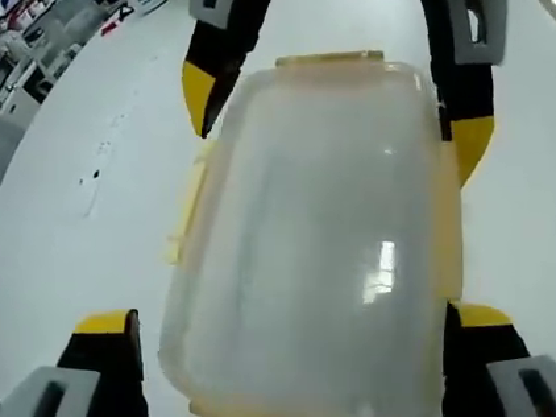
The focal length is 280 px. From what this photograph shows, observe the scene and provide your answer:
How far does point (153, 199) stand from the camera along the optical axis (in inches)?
9.37

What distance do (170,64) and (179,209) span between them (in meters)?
0.24

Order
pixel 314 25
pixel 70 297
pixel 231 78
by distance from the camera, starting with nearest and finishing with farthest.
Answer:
pixel 231 78
pixel 70 297
pixel 314 25

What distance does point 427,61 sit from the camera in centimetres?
20.2

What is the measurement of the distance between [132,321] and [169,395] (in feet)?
0.41

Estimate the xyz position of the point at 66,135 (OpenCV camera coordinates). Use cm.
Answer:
(-38.6, -12.0, 38.5)

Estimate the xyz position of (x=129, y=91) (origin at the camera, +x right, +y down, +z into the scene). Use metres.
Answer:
(-0.222, -0.166, 0.344)

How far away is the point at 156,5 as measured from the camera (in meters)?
0.50

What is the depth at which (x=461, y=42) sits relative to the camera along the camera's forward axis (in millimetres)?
71

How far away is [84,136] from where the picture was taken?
0.35 m

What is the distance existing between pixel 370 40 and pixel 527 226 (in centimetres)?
22.3

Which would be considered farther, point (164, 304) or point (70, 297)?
point (70, 297)

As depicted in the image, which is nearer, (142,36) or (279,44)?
(279,44)

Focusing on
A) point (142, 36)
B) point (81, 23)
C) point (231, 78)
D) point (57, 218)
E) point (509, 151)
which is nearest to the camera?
point (231, 78)

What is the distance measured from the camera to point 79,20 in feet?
4.61

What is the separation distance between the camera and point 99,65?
472 millimetres

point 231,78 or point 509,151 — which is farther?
point 509,151

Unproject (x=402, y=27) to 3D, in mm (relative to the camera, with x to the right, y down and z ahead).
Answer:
(132, -190, 228)

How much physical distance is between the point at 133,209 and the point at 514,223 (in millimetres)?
312

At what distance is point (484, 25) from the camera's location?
6.3 centimetres

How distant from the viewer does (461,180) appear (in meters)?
0.11

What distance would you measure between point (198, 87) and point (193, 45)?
23mm

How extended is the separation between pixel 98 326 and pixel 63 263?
0.26 meters
